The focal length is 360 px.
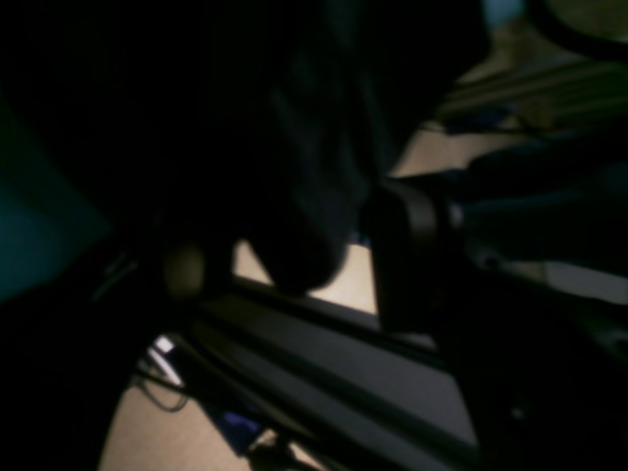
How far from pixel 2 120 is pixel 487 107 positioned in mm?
853

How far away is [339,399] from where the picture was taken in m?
0.149

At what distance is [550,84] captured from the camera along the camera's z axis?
2.222ft

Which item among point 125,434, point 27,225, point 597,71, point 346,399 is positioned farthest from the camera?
point 125,434

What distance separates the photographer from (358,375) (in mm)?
153

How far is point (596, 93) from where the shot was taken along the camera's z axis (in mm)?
644

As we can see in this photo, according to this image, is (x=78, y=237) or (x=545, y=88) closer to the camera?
(x=78, y=237)

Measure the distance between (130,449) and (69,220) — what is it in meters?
0.923

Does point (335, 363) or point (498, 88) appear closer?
point (335, 363)

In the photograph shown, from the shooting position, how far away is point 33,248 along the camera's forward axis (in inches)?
4.26

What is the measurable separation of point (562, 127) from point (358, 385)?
2.587 ft

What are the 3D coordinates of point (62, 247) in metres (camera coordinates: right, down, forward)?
(-0.082, 0.004, 0.113)

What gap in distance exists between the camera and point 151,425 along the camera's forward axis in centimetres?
83.4

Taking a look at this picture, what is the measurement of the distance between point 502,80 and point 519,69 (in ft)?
0.112

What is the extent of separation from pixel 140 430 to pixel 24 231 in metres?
0.909

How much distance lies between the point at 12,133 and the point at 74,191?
23 mm

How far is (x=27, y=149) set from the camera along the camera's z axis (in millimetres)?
104

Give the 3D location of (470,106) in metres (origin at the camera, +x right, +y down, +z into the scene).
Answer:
(0.342, -0.283, 0.792)

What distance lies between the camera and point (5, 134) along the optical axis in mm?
100

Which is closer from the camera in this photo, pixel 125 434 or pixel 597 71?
pixel 597 71

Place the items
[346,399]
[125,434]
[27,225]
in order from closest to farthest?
1. [27,225]
2. [346,399]
3. [125,434]

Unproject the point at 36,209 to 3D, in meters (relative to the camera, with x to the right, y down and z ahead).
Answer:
(-0.087, -0.008, 0.108)

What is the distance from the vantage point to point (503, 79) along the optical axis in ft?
2.361
